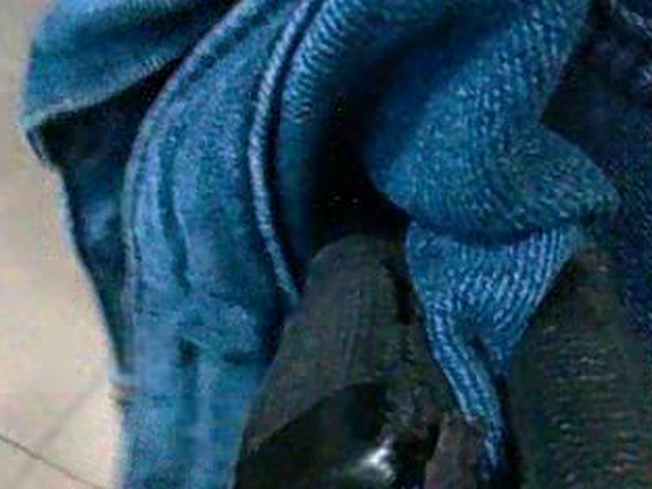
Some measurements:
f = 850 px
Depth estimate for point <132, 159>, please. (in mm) 130 mm.
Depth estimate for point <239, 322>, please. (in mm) 112 mm.
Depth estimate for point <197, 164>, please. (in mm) 99 mm.
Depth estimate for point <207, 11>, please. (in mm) 115 mm.
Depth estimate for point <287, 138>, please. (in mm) 82 mm.
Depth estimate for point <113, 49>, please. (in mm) 129 mm.
